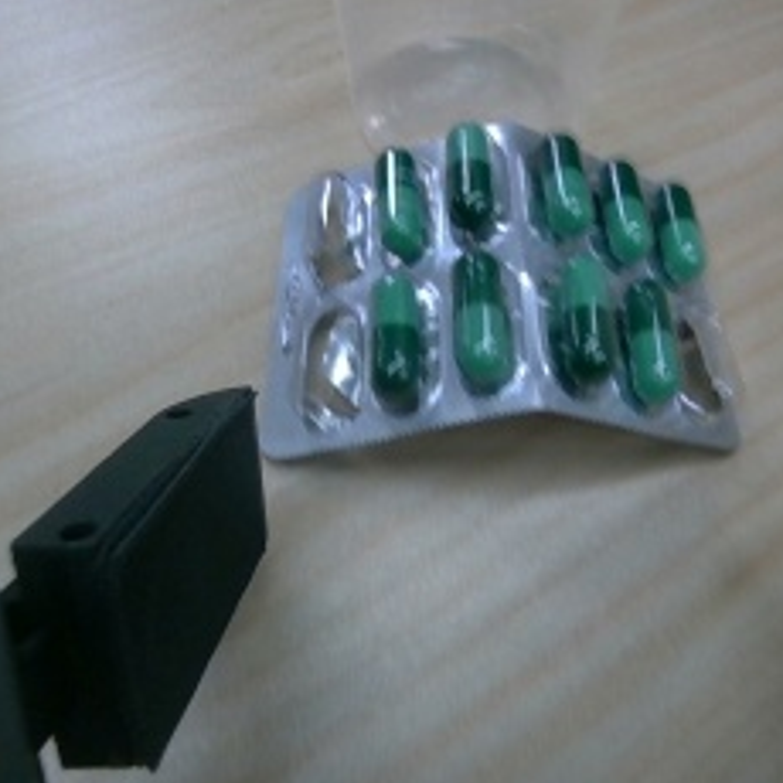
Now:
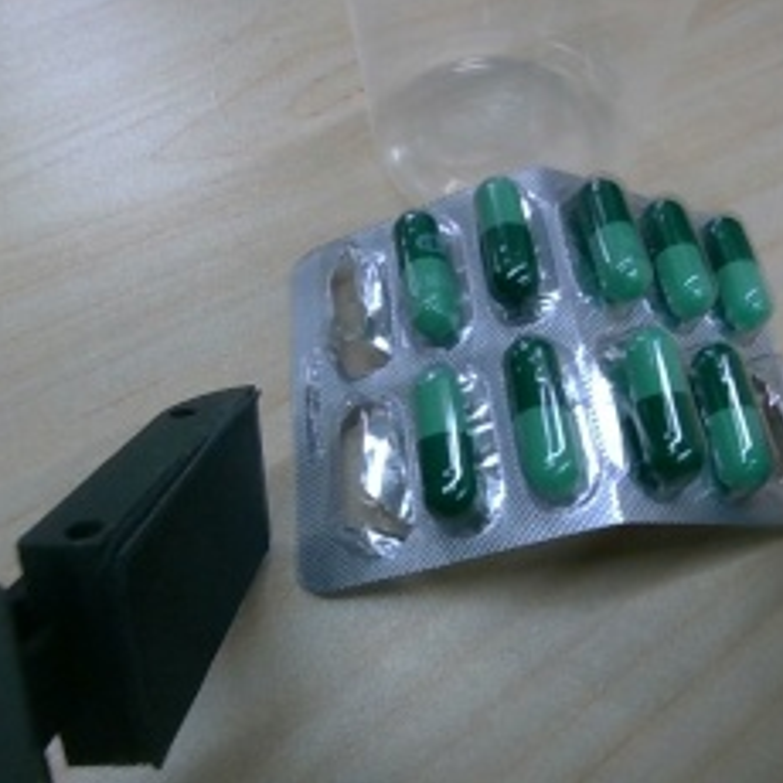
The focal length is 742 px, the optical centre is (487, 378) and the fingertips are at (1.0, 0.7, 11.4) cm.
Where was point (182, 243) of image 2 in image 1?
[178, 174]
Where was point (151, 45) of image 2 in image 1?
[153, 11]
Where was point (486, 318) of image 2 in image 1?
[446, 241]
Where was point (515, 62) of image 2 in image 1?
[478, 41]
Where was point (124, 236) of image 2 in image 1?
[125, 167]
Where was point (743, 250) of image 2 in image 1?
[686, 211]
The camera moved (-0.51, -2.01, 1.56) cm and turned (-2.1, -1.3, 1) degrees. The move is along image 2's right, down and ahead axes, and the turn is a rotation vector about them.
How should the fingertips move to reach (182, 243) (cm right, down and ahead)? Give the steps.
Match in image 1: (178, 174)
Lens distortion: small
Without the rotation = (178, 174) rotated by (2.1, 1.3, -1) degrees = (191, 152)
Disparity in y = 152 − 243 = -91 px
Pixels from centre = 152 − 378 = -226 px
Depth = (focal length × move down − pixels from centre × move ahead) / disparity = (742 × (-2.01) − (-226) × 1.56) / (-91) = (-1491.42 − (-352.56)) / (-91) = -1138.86 / (-91) = 12.5 cm
Right of the camera = (x − centre x) × depth / focal length = (182 − 487) × 12.5 / 742 = -5.1 cm
Down from the camera = (y − centre y) × depth / focal length = (243 − 378) × 12.5 / 742 = -2.3 cm
Offset = (right, down, depth) − fingertips = (-5.1, -2.3, 12.5) − (1.0, 0.7, 11.4) = (-6.1, -3.0, 1.1) cm
Between the fingers? no
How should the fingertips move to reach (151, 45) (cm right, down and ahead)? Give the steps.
Match in image 1: (153, 11)
Lens distortion: small
Without the rotation = (153, 11) rotated by (2.1, 1.3, -1) degrees = (160, -14)
Disparity in y = -14 − 45 = -59 px
Pixels from centre = -14 − 378 = -392 px
Depth = (focal length × move down − pixels from centre × move ahead) / disparity = (742 × (-2.01) − (-392) × 1.56) / (-59) = (-1491.42 − (-611.52)) / (-59) = -879.9 / (-59) = 14.9 cm
Right of the camera = (x − centre x) × depth / focal length = (151 − 487) × 14.9 / 742 = -6.7 cm
Down from the camera = (y − centre y) × depth / focal length = (45 − 378) × 14.9 / 742 = -6.7 cm
Offset = (right, down, depth) − fingertips = (-6.7, -6.7, 14.9) − (1.0, 0.7, 11.4) = (-7.7, -7.4, 3.5) cm
Between the fingers? no
